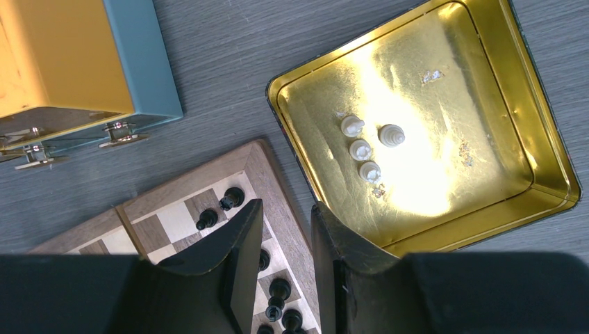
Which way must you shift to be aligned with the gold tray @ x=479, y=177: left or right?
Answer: Easy: right.
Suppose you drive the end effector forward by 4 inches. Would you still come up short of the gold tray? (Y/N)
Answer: N
